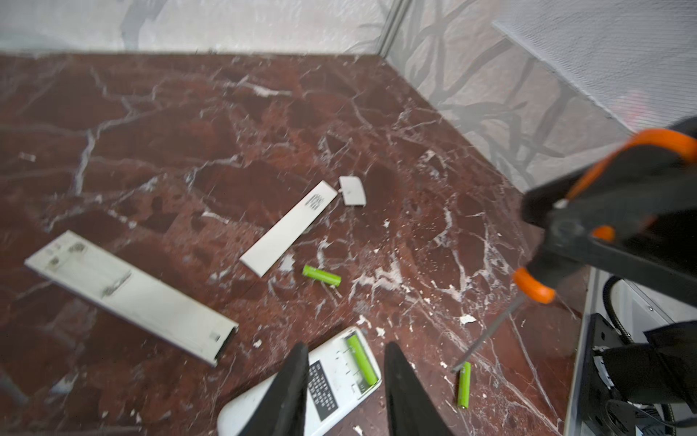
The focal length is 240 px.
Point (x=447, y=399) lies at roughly 258 millimetres from the camera.
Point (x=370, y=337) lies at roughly 262 millimetres from the camera.
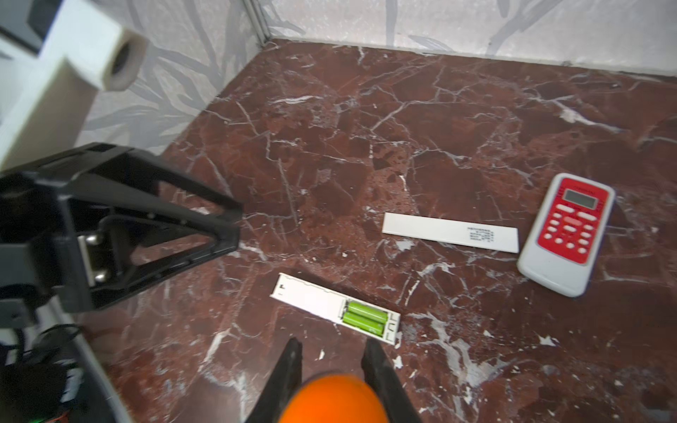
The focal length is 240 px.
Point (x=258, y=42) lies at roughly 708 millimetres from the camera.
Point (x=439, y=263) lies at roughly 286 millimetres from the camera.
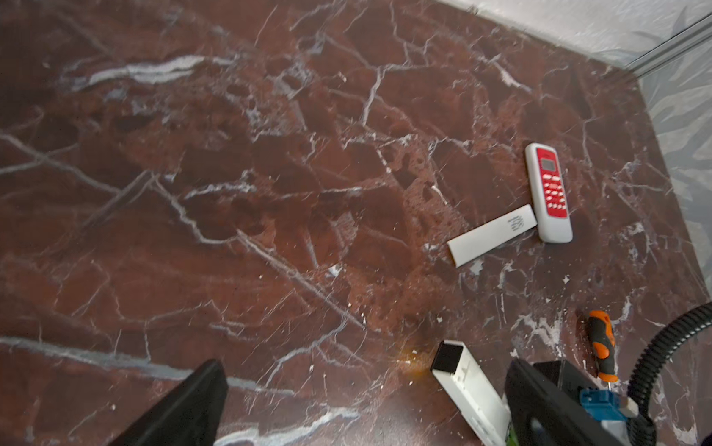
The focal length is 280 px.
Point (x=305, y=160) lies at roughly 284 millimetres from the camera.
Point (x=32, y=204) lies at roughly 206 millimetres from the camera.
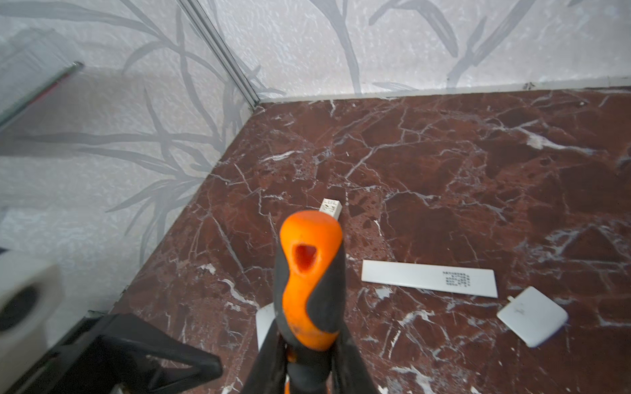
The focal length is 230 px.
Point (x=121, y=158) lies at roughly 540 millimetres from the camera.
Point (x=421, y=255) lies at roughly 314 millimetres from the camera.
